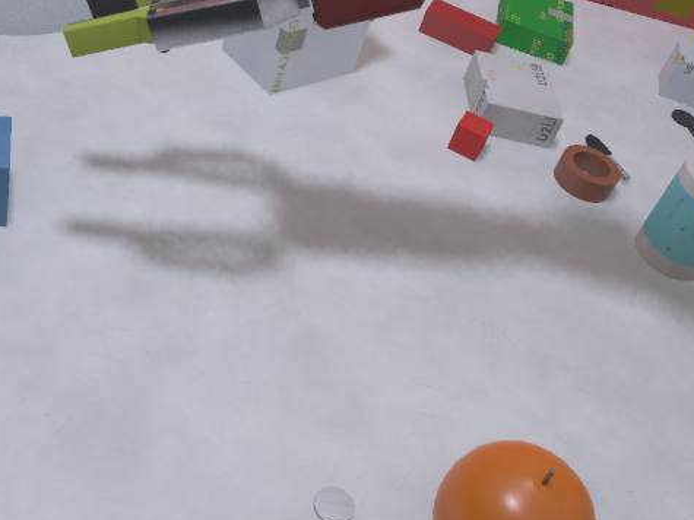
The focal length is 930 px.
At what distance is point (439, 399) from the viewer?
0.550m

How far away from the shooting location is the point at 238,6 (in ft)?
1.429

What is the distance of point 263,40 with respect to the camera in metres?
0.700

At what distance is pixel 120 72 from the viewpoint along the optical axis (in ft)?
2.248

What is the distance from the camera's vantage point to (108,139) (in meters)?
0.629

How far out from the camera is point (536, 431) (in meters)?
0.554
